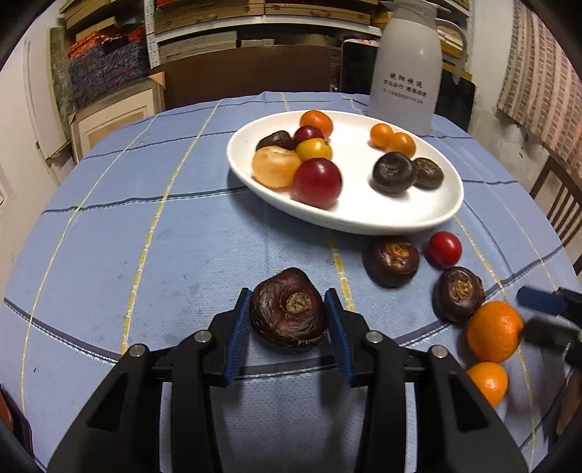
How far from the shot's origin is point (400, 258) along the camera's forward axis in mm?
137

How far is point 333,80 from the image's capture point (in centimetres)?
91.7

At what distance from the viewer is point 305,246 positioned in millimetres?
168

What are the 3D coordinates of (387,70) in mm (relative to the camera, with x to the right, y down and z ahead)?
(180, -304, 286)

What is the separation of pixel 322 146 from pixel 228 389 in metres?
0.20

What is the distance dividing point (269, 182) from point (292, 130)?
0.473ft

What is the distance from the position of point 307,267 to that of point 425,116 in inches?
15.33

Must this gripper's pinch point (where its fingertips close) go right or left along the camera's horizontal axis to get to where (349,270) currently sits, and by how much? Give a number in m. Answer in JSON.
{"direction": "right", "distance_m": 0.044}

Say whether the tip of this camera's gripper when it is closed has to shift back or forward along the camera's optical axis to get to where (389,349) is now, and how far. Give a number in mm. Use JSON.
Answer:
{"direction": "back", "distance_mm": 63}

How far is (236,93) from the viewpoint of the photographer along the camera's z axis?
0.89m

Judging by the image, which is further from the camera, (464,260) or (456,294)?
(464,260)

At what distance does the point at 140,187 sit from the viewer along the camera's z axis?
22.5cm

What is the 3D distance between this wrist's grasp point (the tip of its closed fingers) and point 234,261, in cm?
5.2

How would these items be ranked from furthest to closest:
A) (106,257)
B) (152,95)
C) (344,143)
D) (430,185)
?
1. (152,95)
2. (344,143)
3. (430,185)
4. (106,257)

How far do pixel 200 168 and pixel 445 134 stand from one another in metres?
0.50

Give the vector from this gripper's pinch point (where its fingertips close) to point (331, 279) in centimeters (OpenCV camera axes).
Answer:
(3.0, -0.7, 1.9)

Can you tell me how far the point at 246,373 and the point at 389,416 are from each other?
0.09 m

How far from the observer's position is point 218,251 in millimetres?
165

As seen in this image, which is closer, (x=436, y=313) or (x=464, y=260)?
(x=436, y=313)

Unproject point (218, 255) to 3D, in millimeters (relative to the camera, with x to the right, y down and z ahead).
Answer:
(-52, 12, 162)

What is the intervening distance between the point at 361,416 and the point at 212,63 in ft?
3.96

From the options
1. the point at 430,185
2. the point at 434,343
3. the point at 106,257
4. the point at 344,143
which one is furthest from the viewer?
the point at 344,143

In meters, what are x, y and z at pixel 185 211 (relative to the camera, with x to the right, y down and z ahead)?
(-0.097, -0.027, 0.195)

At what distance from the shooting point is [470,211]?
20.4 centimetres

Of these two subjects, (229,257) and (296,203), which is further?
(229,257)

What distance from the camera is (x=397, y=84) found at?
29.1 cm

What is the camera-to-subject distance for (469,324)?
0.348 feet
